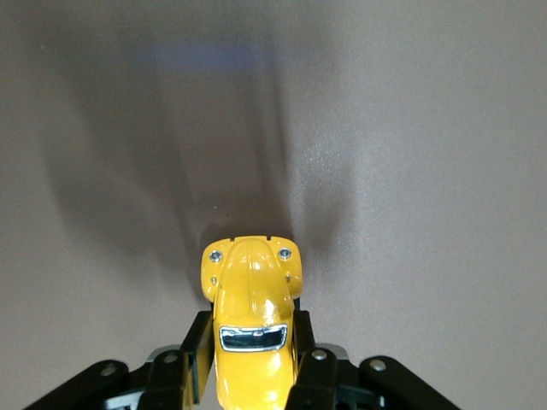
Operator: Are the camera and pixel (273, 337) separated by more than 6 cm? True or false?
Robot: True.
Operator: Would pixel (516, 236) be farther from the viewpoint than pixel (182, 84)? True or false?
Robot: True.
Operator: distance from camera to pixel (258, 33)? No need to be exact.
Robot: 13 cm.
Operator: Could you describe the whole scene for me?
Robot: A small yellow toy car sits between the black jaws of a gripper at the bottom of the view. Behind it is a plain greyish surface with soft, dark shadows spreading upward from the car. Nothing else seems to be lying on the surface.
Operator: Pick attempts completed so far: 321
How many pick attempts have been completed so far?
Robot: 321 pick attempts
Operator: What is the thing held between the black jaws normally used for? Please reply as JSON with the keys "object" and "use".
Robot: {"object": "toy car", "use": "playing with or displaying as a model"}
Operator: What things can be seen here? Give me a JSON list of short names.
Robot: ["yellow toy car", "black gripper jaws", "plain grey surface"]
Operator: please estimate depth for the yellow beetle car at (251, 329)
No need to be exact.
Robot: 13 cm.
